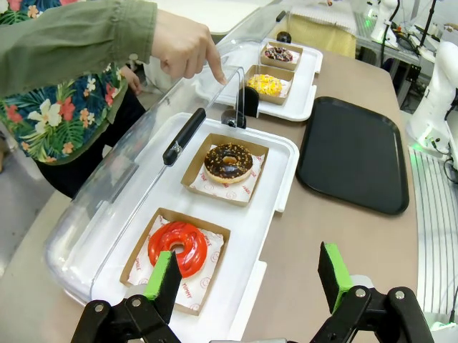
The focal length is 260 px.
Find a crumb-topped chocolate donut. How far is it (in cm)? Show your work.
Location: (227, 163)
Edge pixels: (204, 163), (252, 163)
Size in pixels = 252 - 204 = 48 px
Real size ~ 9.1 cm
Distance = focal length * real size / size in pixels = 260 * 9.1 / 48 = 49.3 cm
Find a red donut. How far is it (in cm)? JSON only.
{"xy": [174, 234], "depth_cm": 38.9}
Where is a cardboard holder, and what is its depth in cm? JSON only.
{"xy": [213, 139], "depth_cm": 54.4}
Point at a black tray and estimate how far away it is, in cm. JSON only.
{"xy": [352, 162], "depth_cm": 54.1}
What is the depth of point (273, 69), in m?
0.730
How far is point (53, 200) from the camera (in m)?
1.500
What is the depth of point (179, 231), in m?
0.392
